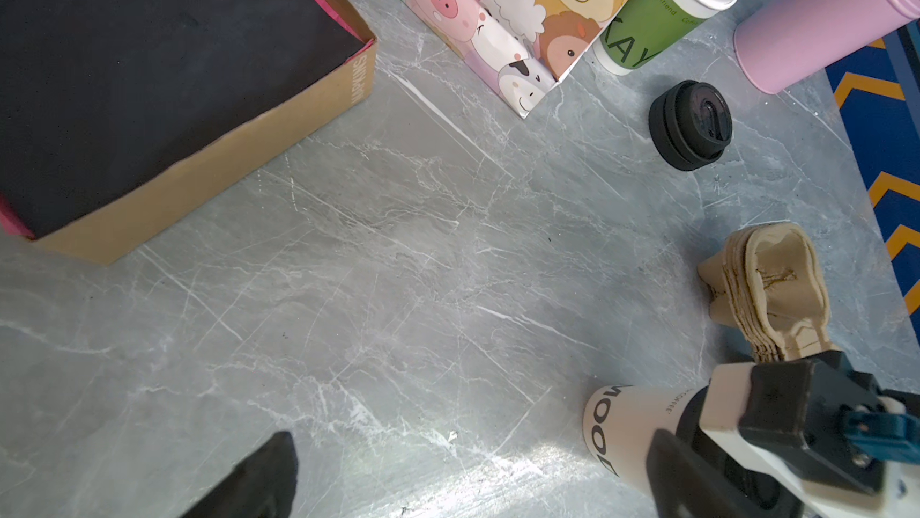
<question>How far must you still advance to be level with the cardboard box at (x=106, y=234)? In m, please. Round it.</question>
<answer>0.11 metres along the approach axis.</answer>
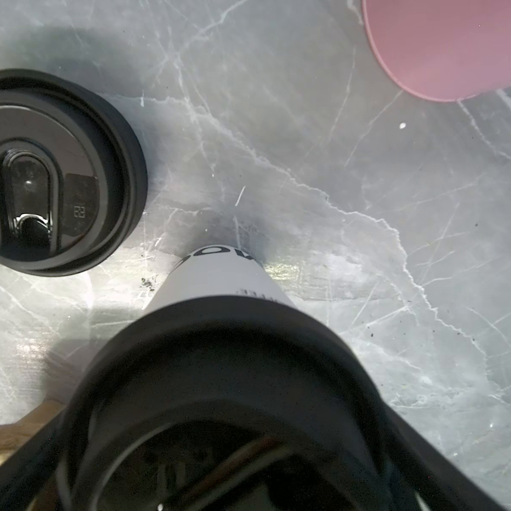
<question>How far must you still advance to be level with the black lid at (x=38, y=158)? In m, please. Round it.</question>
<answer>0.06 metres along the approach axis.</answer>
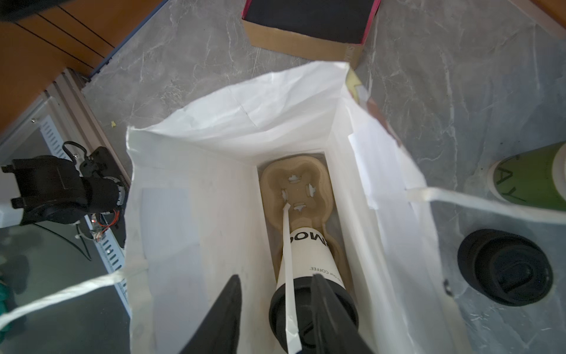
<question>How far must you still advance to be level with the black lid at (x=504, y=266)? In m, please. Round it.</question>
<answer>0.12 metres along the approach axis.</answer>
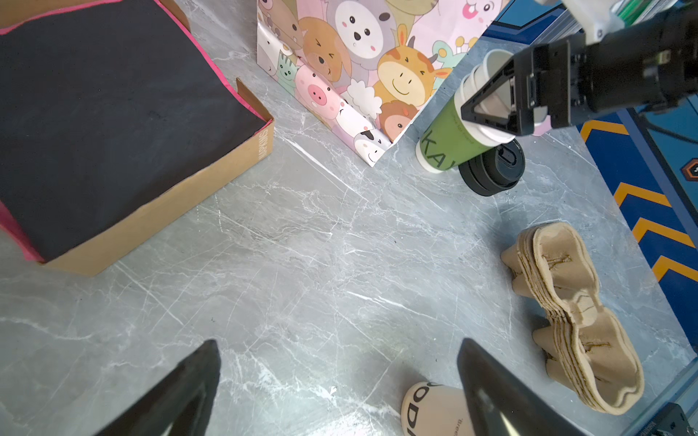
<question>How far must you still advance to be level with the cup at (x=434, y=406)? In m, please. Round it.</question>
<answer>0.06 metres along the approach axis.</answer>
